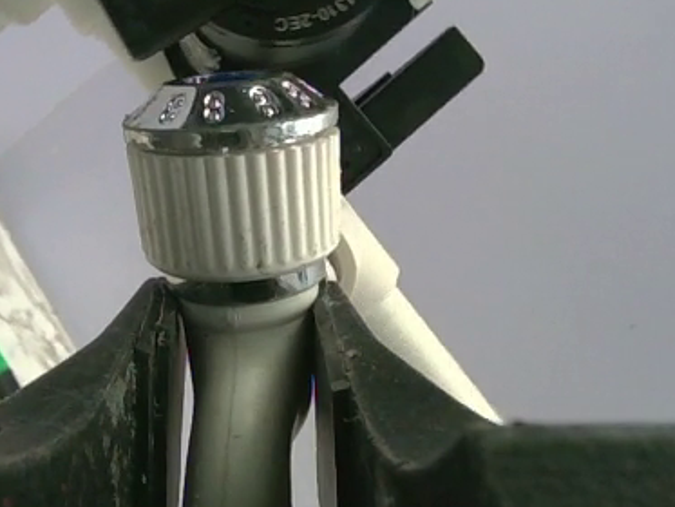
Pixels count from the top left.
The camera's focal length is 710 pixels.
<question>what depth is the point at (x=257, y=477) at</question>
<answer>Its depth is about 11.8 centimeters.</answer>
<question>Depth estimate for the point at (x=254, y=502), please.</question>
<answer>That's 11.7 centimeters.</answer>
<question>Figure out whether the point at (x=114, y=221) or the point at (x=353, y=366) is nearer the camera.</question>
<answer>The point at (x=353, y=366).</answer>
<question>Checking: how far is the point at (x=513, y=250) from my camera right now?</question>
<answer>Looks like 69.4 centimeters.</answer>
<question>At what distance from the camera does the point at (x=362, y=171) appear?</question>
<answer>Roughly 27.1 centimeters.</answer>
<question>How much is the distance from the point at (x=46, y=210) to the point at (x=362, y=171)?</question>
<answer>Estimated: 66.2 centimeters.</answer>
<question>Depth of the point at (x=46, y=210) from the viewer?</question>
<answer>Looks like 82.6 centimeters.</answer>
